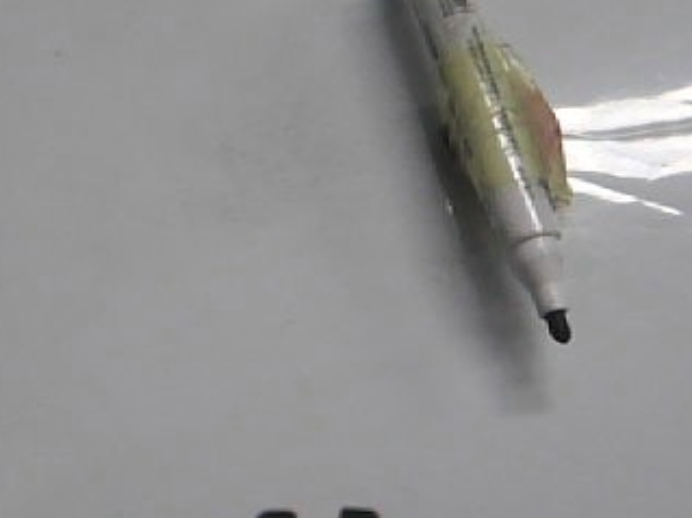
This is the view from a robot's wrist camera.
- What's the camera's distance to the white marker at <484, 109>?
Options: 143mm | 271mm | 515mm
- 271mm
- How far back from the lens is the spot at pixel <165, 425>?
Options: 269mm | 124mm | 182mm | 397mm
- 269mm
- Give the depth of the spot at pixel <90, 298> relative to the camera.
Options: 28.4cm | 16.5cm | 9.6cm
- 28.4cm
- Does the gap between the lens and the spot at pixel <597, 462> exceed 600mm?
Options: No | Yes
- No
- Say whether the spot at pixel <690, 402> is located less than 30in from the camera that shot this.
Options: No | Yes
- Yes
